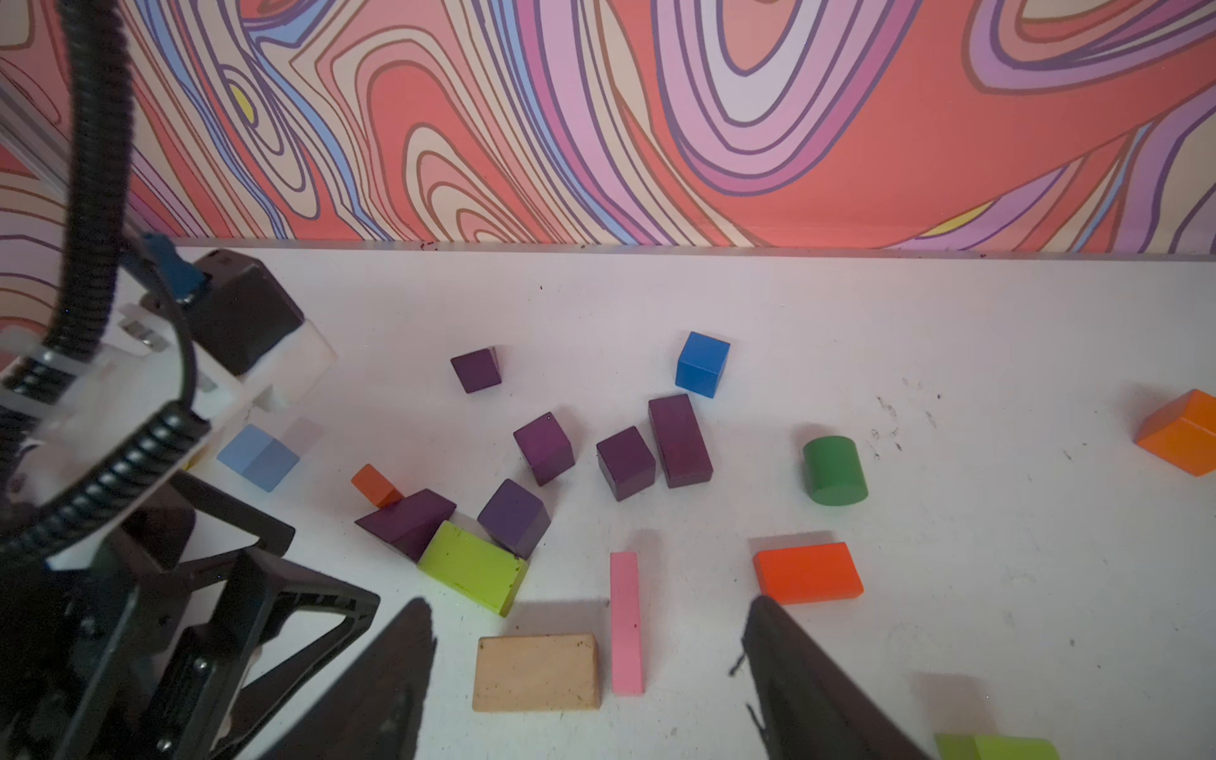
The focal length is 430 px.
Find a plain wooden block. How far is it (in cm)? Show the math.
Pixel: (538, 674)
Opposite edges: (476, 675), (598, 671)
Size in pixels = √((598 - 476)² + (675 - 671)²) = 122 px
Real size ≈ 6.1 cm
Depth = focal length × real size / size in pixels = 430 × 6.1 / 122 = 21.5 cm
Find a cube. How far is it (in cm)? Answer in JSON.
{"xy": [513, 518], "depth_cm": 25.8}
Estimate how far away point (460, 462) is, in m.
0.32
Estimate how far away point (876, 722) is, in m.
0.06
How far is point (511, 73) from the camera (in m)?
0.37
